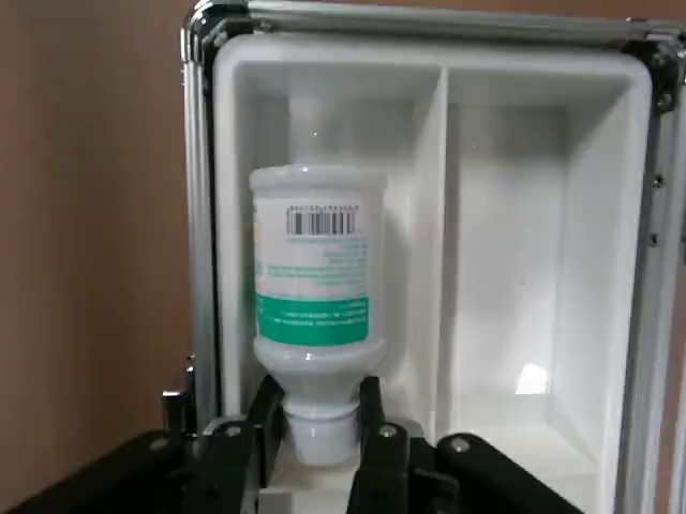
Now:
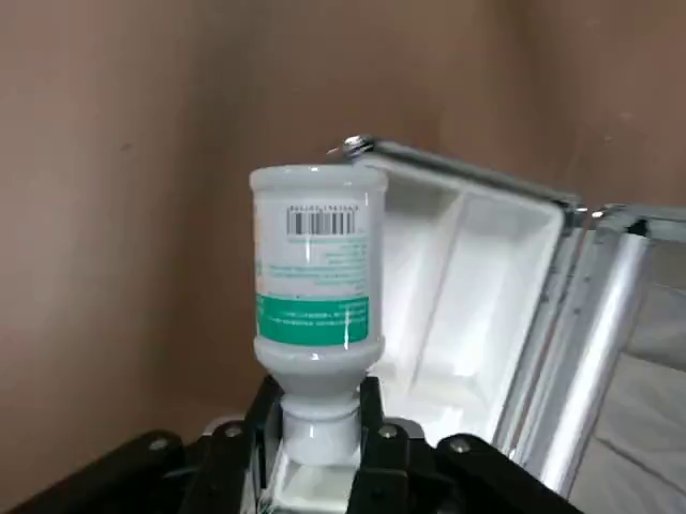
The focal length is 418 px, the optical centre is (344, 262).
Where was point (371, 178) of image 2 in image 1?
moved
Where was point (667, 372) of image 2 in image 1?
out of view
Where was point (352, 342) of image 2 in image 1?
moved
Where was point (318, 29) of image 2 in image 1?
out of view
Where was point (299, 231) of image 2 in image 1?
moved
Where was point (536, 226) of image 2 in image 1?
[599, 110]
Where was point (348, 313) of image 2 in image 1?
moved
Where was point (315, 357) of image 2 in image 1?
moved
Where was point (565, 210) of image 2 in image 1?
[650, 62]
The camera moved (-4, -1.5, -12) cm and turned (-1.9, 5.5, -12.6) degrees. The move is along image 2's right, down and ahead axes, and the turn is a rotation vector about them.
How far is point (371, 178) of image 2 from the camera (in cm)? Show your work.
In image 1: it moved, so can't triangulate
Estimated depth ≈ 12.7 cm
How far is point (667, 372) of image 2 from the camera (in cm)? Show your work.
In image 1: out of view, so can't triangulate
Estimated depth ≈ 22.5 cm
